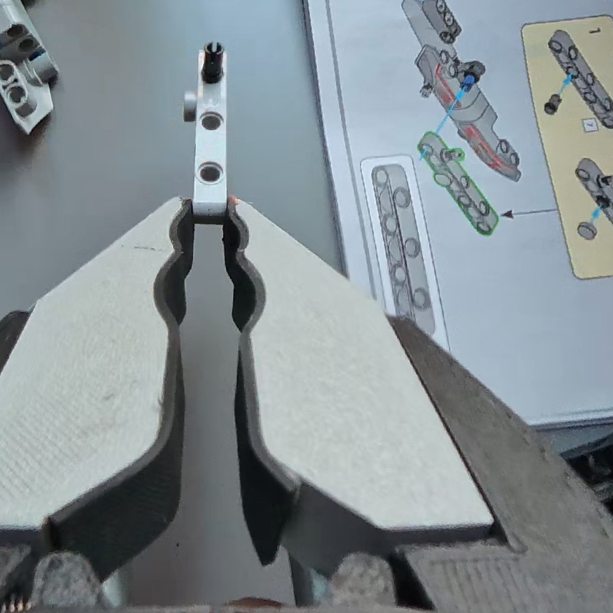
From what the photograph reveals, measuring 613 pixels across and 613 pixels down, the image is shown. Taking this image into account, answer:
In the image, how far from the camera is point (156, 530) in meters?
0.074

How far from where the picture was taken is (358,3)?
0.192 meters

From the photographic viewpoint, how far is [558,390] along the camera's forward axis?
0.627ft

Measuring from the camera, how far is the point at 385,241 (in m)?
0.188

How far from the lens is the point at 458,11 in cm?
19.8

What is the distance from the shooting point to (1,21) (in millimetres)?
153

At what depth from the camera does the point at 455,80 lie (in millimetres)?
197
